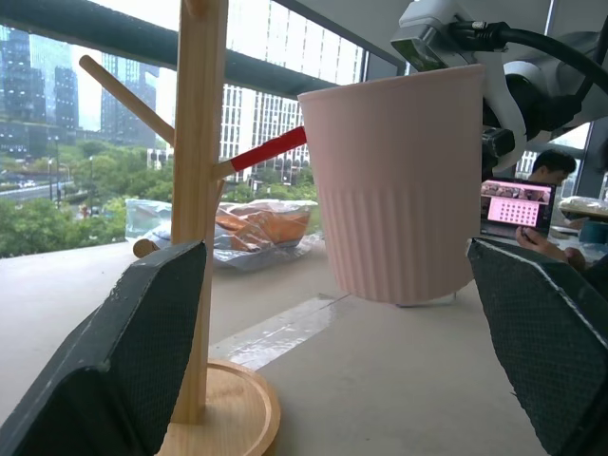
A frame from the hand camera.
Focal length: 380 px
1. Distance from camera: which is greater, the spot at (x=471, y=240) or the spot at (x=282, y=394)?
spot at (x=282, y=394)
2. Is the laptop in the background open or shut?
Open
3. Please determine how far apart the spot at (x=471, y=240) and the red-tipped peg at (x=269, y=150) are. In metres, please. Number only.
0.13
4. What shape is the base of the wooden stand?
Round, like a disc
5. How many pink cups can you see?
There is one pink cup.
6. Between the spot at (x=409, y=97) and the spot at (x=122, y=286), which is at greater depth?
spot at (x=409, y=97)
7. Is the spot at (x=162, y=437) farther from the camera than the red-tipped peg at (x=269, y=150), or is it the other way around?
red-tipped peg at (x=269, y=150)
